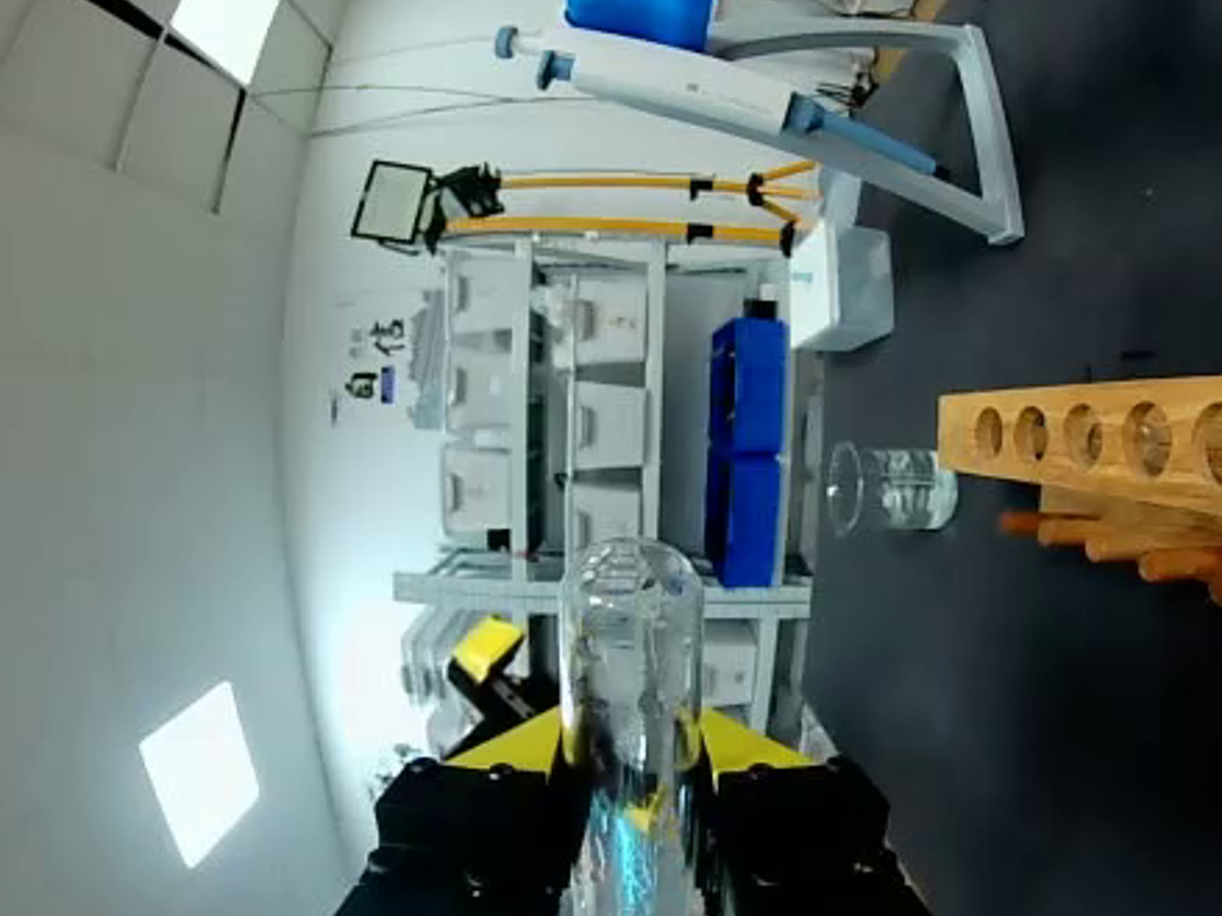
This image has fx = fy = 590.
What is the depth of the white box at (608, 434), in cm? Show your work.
Real span ≈ 24.2 cm
Edges: (608, 385), (608, 466)
Apparent span = 466 - 385 = 81 px
Depth = focal length * real span / apparent span = 590 * 24.2 / 81 = 176.3 cm
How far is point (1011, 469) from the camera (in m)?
0.19
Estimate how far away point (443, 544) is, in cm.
241.7
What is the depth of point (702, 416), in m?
2.35
